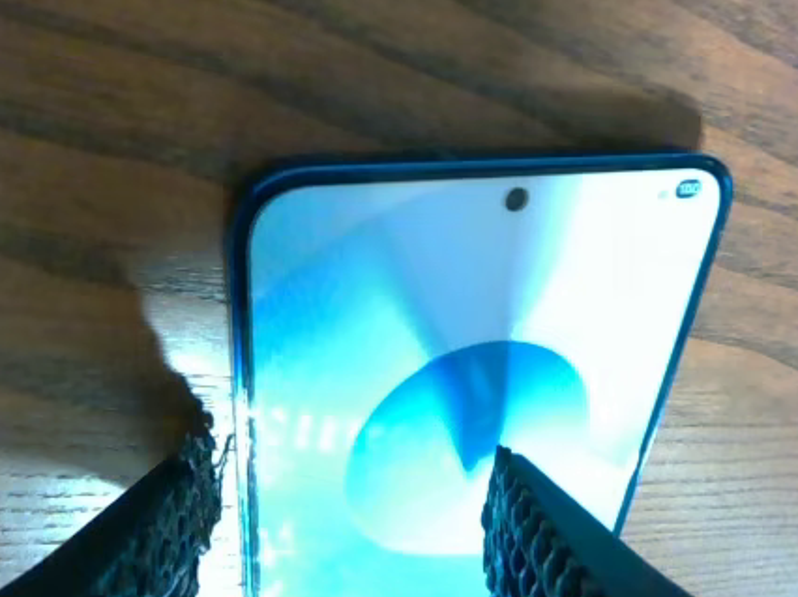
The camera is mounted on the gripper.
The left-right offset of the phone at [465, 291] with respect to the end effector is 17 millimetres right.
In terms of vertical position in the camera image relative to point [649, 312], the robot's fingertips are further down.
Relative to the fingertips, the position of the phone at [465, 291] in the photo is higher.
